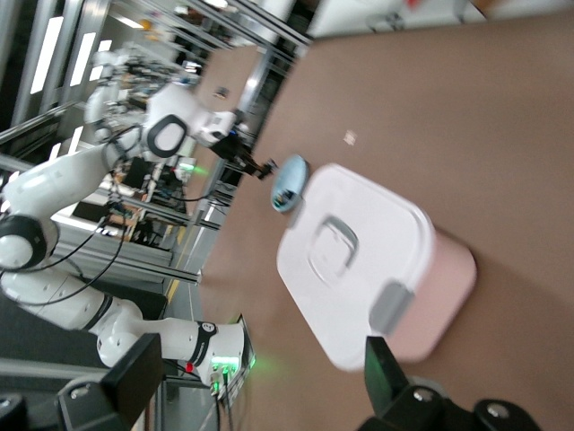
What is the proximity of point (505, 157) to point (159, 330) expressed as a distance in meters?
0.890

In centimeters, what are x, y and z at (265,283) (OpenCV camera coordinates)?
(-7.0, 19.7, 103.7)

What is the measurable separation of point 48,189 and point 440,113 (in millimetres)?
785

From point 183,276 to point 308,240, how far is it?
4.091 ft

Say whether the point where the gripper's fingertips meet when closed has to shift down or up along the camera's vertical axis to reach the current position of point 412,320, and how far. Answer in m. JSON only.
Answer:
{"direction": "down", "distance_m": 0.070}

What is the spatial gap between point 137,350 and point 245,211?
4.135 ft

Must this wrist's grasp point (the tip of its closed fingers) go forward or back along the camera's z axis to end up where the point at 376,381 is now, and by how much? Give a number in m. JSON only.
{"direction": "back", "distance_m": 0.034}

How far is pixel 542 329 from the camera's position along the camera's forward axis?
0.403m

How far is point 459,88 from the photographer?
24.81 inches

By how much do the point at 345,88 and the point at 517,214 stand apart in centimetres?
65.6

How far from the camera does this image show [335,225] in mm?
510

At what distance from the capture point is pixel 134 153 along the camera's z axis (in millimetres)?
796

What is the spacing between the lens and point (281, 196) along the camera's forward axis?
1.106 metres

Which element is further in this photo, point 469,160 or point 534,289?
point 469,160

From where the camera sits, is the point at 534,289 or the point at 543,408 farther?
the point at 534,289

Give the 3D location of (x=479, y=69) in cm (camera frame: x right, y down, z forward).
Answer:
(33.3, -25.8, 60.3)

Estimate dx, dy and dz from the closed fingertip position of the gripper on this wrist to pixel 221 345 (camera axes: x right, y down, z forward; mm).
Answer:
(-184, 311, 837)

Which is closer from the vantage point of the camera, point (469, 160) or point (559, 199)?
point (559, 199)

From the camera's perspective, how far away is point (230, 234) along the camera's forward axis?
1.434 m

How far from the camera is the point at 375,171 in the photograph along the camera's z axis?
0.765m

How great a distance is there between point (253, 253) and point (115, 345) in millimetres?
494

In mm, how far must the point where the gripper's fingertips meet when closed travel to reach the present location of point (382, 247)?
279

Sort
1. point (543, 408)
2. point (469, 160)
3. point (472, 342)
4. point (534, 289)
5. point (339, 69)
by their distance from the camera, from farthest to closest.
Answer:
point (339, 69), point (469, 160), point (472, 342), point (534, 289), point (543, 408)

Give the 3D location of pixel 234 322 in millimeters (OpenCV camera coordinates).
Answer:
(-180, 347, 1138)

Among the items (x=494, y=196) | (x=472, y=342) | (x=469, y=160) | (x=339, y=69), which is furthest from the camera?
(x=339, y=69)

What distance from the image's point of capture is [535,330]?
1.337 feet

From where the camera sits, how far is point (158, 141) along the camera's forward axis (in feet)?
2.546
